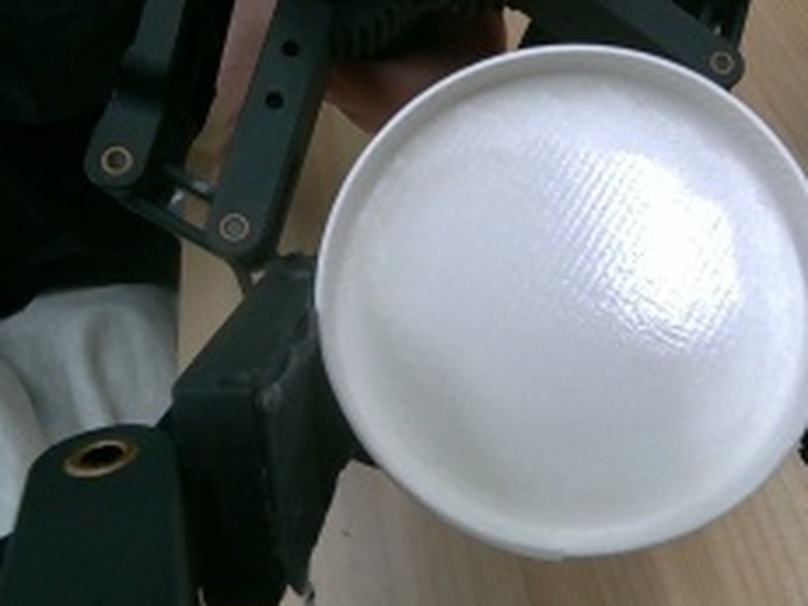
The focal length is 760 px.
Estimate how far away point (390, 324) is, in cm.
8.5
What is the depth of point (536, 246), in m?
0.085
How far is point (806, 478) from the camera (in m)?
0.214
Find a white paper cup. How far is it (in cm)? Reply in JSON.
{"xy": [575, 274], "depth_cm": 8.4}
